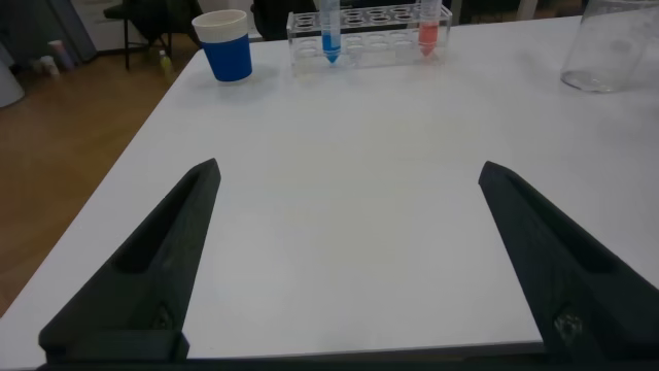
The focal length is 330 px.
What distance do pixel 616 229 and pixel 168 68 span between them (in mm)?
2406

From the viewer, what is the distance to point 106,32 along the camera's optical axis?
268.1 cm

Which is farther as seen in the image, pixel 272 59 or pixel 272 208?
pixel 272 59

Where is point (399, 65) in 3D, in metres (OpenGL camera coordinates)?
(0.117, 0.185, -0.517)

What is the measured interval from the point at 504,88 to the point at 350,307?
37.3 centimetres

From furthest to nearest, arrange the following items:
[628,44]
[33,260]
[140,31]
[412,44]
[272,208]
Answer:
[140,31] → [33,260] → [412,44] → [628,44] → [272,208]

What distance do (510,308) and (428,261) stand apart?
6.2 cm

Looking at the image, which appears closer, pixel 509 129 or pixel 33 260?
pixel 509 129

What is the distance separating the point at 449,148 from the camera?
358mm

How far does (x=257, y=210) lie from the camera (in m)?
0.311

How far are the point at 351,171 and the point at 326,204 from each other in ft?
0.169

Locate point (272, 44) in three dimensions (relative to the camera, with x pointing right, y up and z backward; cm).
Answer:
(-9.6, 25.9, -61.7)

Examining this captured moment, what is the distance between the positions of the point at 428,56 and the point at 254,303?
451 mm

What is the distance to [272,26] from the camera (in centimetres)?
129.7

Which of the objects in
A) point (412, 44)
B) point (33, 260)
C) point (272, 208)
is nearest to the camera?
point (272, 208)

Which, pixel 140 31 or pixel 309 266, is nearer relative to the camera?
pixel 309 266

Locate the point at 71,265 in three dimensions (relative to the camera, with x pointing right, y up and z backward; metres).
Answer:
(-0.215, -0.069, -0.281)

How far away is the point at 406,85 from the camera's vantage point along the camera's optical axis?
1.542 ft

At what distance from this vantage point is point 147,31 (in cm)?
258.8

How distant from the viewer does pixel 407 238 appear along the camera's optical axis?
10.84 inches

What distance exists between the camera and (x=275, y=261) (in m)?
0.269

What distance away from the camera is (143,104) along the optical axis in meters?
2.063

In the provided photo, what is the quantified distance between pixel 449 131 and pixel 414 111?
5.5cm
